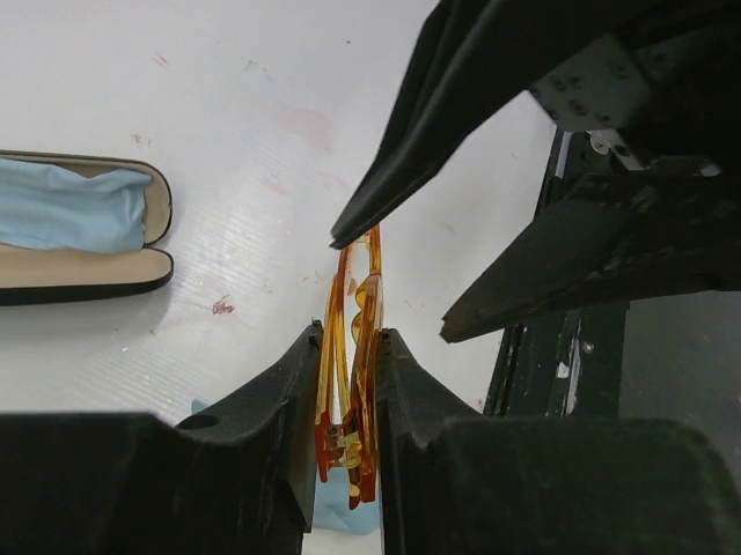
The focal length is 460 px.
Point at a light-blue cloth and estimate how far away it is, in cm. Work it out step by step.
Pixel: (54, 208)
Endpoints: (68, 247), (74, 172)
Apparent size = sqrt((74 - 68)^2 + (247 - 172)^2) = 75 px
Actual size: about 5.0 cm
Depth = focal length * actual size / apparent size = 460 * 5.0 / 75 = 30.7 cm
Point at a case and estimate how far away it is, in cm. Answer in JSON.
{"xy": [35, 276], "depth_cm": 26.6}
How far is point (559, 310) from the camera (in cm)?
13.1
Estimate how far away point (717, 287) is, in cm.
10.7
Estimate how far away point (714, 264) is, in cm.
10.2
